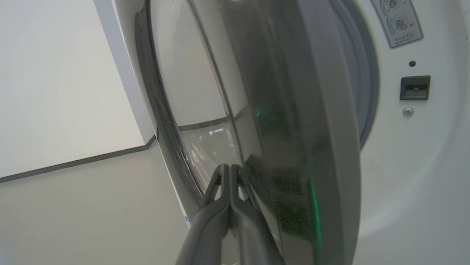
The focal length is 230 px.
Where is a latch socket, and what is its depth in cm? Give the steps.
Pixel: (415, 87)
Endpoints: (415, 76), (415, 99)
Size in the image = 99 - 76 = 23 px
Real size ≈ 2.0 cm
Depth = focal length · real size / size in the image = 230 · 2.0 / 23 = 20.0 cm
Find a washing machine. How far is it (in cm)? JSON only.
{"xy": [434, 166], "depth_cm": 19.0}
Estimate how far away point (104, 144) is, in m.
1.505
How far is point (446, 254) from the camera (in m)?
0.202
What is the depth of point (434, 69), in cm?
17.2
